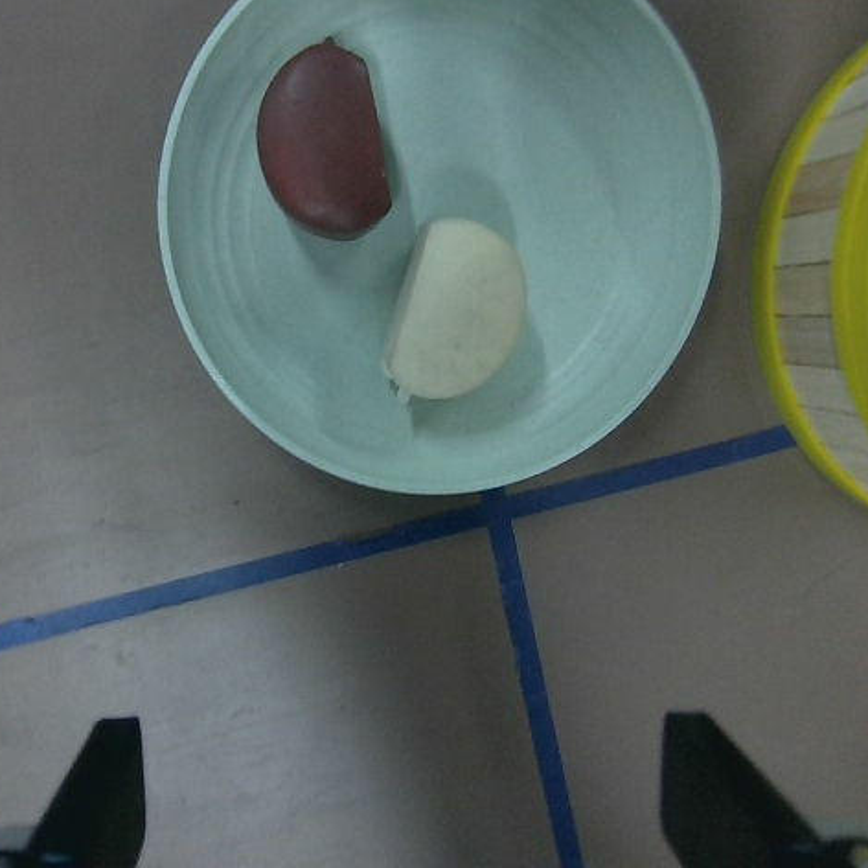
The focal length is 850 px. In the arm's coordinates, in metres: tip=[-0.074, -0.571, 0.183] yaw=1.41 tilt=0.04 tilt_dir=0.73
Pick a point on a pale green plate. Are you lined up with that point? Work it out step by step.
Pale green plate: at (543, 113)
Going straight down, the gripper lands at: (346, 514)
Gap right in the picture ≈ 0.075 m
Gap up in the picture ≈ 0.152 m
Picture right, in the arm's axes = (cos(yaw), sin(yaw)) = (cos(1.41), sin(1.41)) = (0.160, 0.987)
Picture up, in the arm's axes = (-sin(yaw), cos(yaw)) = (-0.987, 0.160)
Move = gap right × picture right + gap up × picture up = 0.075 × (0.160, 0.987) + 0.152 × (-0.987, 0.160) = (-0.138, 0.098) m
Goal = tip + move = (-0.074, -0.571) + (-0.138, 0.098) = (-0.212, -0.473) m
Length of the move = √((-0.138)² + 0.098²) = 0.169 m
Lined up (within 0.02 m)? 0.169 ≥ 0.02, so no
